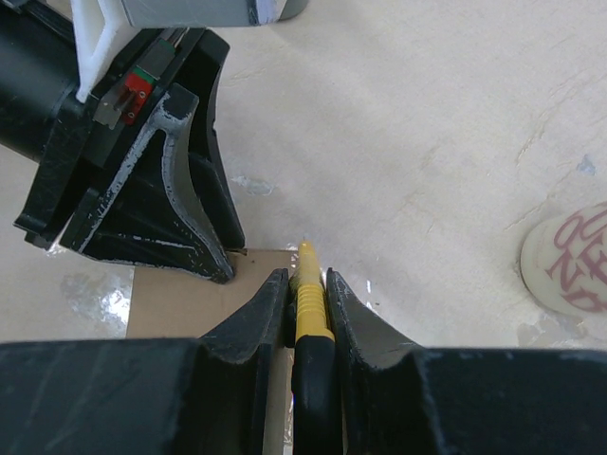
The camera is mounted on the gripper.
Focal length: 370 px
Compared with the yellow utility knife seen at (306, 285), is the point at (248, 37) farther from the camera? yes
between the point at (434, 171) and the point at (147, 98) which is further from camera point at (434, 171)
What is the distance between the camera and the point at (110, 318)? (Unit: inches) 10.7
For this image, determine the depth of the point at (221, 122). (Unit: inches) 11.8
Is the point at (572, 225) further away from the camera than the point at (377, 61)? no
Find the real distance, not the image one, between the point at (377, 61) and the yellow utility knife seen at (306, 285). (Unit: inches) 10.2
